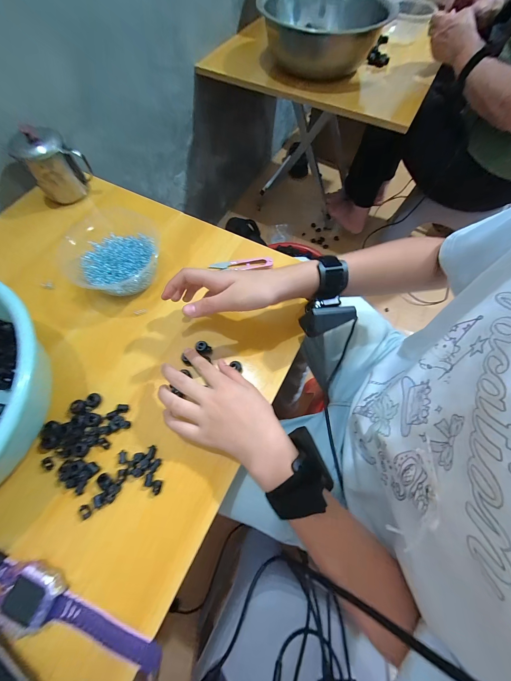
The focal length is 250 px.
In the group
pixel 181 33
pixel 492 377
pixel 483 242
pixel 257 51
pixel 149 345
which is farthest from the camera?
pixel 257 51

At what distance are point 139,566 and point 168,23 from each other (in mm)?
963

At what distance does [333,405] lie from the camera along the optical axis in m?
0.402

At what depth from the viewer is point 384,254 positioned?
293mm

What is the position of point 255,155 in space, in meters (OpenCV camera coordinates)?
(-0.001, -0.798, 1.052)

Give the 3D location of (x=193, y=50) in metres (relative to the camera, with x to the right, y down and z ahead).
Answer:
(-0.162, -0.752, 0.631)

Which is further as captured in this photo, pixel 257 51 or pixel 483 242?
pixel 257 51

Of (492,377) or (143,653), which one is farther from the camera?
(143,653)

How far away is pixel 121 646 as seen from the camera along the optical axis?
22.9cm

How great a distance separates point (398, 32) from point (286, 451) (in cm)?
117.0

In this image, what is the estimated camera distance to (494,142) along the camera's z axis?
55.4 cm

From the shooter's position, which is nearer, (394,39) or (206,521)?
(206,521)

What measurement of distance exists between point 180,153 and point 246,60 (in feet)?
0.940

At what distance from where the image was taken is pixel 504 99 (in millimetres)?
506

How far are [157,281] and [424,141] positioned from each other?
99.0cm

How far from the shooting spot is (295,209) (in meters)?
1.153

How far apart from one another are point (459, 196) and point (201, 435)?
94.3 cm

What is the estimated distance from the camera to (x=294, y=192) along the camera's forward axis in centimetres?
111.5

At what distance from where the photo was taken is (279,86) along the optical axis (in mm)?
606

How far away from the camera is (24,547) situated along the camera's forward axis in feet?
0.850

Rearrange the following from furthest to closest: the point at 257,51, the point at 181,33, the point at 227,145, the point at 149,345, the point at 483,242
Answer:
1. the point at 227,145
2. the point at 257,51
3. the point at 181,33
4. the point at 149,345
5. the point at 483,242

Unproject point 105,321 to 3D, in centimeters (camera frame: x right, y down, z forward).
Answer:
(-22.0, -2.8, 36.0)

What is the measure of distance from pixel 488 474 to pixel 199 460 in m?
0.258
